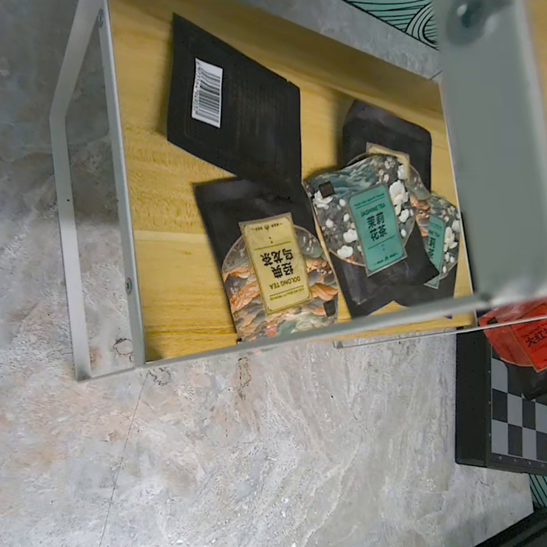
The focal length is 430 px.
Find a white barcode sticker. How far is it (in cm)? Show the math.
Position in the image: (207, 87)
Endpoints: (205, 122), (209, 64)
Apparent size = sqrt((209 - 205)^2 + (122 - 64)^2) = 58 px
True size ≈ 3.3 cm
Distance = focal length * true size / apparent size = 430 * 3.3 / 58 = 24.5 cm
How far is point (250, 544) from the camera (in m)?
0.403
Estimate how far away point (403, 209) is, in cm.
29.6
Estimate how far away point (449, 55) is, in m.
0.066
